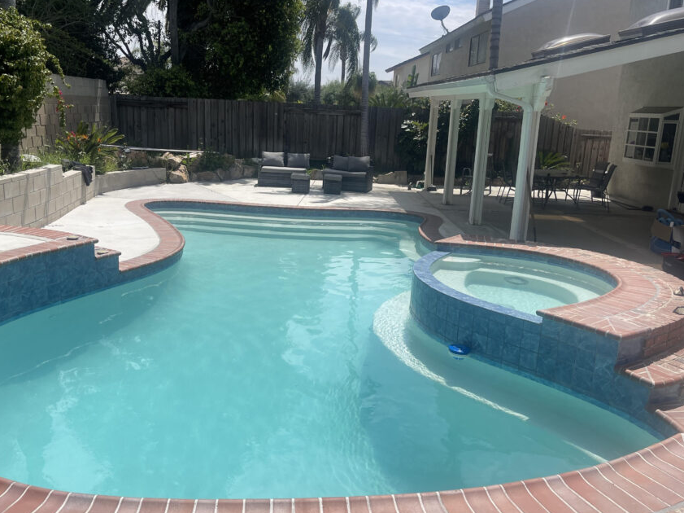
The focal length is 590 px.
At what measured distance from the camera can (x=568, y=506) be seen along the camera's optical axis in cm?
295

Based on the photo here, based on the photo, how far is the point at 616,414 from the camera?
461cm

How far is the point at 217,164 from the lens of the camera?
1590cm

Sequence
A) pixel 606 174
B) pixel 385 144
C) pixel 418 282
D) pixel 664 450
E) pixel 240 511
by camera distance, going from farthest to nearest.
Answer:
pixel 385 144 > pixel 606 174 > pixel 418 282 > pixel 664 450 > pixel 240 511

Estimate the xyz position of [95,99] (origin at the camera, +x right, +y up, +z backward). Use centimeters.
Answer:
(-705, 448, -1670)

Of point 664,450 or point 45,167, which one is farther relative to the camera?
point 45,167

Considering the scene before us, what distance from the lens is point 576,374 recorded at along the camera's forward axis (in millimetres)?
4938

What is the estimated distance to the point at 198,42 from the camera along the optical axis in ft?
65.8

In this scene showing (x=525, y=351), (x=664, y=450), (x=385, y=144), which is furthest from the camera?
(x=385, y=144)

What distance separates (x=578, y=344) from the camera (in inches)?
193

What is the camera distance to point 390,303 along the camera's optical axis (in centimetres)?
741

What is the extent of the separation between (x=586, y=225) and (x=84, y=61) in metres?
17.3

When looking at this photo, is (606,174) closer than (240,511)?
No

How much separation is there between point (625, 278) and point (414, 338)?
2.32 m

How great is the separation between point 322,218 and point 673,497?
30.7 ft

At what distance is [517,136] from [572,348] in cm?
1358

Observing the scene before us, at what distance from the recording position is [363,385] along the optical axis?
527cm

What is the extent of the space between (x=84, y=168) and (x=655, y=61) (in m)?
12.4

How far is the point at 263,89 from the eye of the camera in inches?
903

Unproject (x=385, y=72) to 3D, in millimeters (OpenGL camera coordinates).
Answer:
(3173, 13273, -42664)

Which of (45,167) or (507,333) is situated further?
(45,167)

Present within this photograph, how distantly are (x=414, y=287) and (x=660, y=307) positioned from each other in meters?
2.45

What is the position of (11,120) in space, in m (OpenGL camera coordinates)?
(-4.81, 1.99, -8.48)
